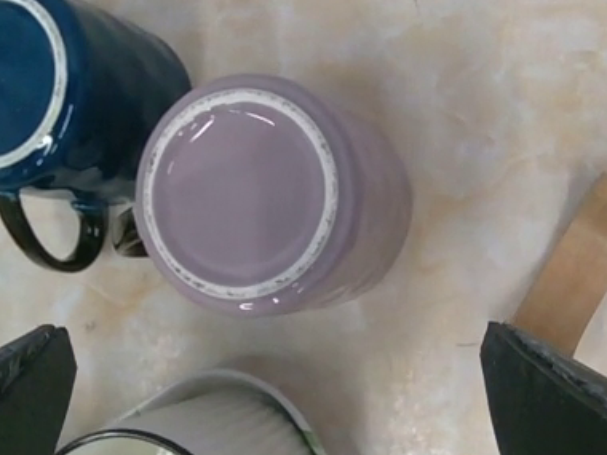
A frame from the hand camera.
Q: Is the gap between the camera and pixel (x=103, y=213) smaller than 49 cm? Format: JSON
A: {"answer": true}
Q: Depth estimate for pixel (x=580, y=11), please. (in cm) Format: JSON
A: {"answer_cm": 28.1}
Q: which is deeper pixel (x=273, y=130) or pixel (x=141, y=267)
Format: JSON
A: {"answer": "pixel (x=141, y=267)"}
